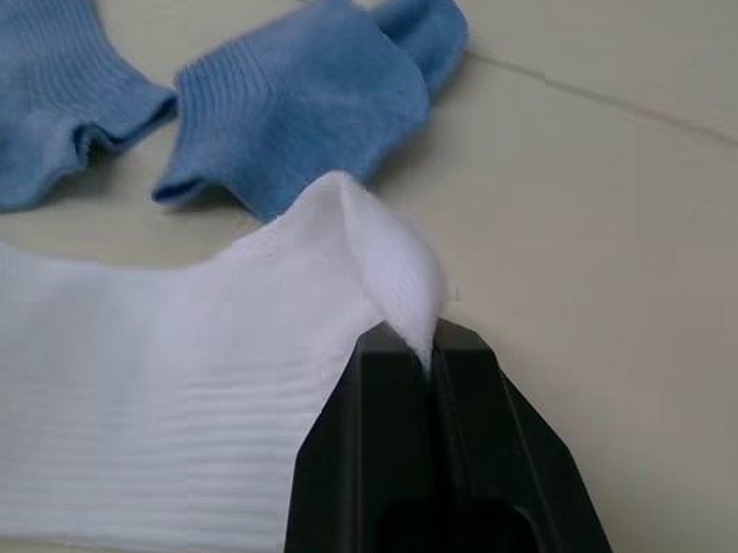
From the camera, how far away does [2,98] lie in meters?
0.21

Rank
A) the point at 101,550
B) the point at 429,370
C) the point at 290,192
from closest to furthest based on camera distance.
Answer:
the point at 429,370, the point at 101,550, the point at 290,192

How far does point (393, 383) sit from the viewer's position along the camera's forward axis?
7.0cm

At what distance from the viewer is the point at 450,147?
19.8cm

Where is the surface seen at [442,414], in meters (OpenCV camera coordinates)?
(0.009, 0.017, 0.067)

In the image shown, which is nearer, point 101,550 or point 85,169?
point 101,550

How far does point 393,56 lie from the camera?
0.20m

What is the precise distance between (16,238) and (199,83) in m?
0.08

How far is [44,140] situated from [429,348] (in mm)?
189

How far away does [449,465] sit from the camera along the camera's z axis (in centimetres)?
6.3

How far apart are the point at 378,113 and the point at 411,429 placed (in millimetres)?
141

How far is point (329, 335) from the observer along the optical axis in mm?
112

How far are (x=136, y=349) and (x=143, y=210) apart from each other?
0.221 feet

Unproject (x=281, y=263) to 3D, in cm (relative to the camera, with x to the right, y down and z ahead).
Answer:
(-2.2, -0.3, 13.8)

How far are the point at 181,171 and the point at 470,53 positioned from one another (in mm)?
129

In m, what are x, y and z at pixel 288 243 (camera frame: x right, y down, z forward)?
(-0.020, -0.008, 0.139)

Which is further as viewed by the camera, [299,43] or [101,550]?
[299,43]

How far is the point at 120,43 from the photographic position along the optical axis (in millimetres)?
239

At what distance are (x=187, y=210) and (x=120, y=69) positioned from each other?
0.08 metres

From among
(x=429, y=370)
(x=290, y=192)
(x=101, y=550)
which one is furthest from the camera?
(x=290, y=192)

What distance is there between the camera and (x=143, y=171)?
0.20m

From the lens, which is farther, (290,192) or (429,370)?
(290,192)

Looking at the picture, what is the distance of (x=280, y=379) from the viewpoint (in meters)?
0.12
